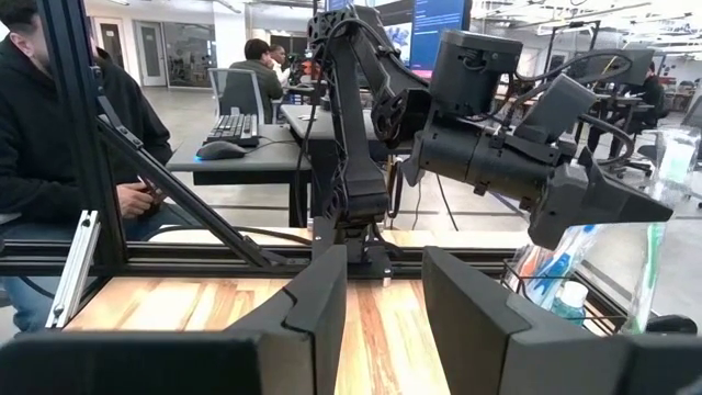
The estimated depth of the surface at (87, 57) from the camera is 42.7 centimeters.
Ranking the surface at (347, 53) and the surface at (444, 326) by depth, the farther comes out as the surface at (347, 53).
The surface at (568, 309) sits 39.3 centimeters from the camera.
